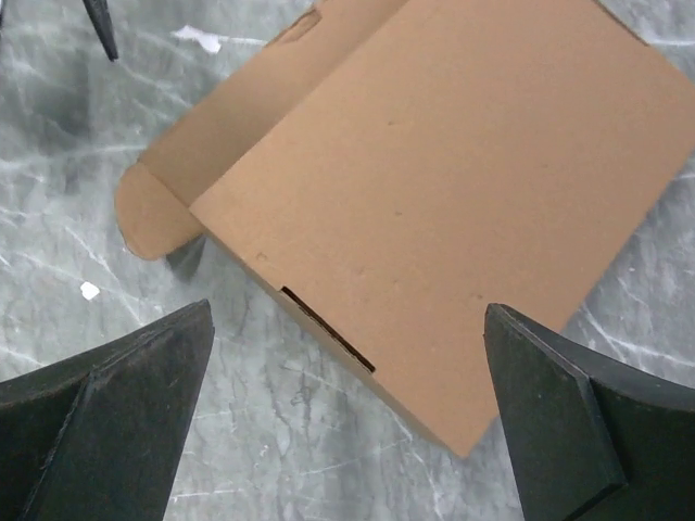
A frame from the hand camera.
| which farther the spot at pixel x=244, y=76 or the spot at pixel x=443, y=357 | The spot at pixel x=244, y=76. |
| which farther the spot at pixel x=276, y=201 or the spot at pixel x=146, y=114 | The spot at pixel x=146, y=114. |
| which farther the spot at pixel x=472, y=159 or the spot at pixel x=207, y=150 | The spot at pixel x=207, y=150. |
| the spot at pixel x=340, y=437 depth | 28cm. |
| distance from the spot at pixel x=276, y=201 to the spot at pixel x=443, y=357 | 11cm. |
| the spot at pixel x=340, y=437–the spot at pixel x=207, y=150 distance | 19cm. |
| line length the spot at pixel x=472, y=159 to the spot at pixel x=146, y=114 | 21cm. |
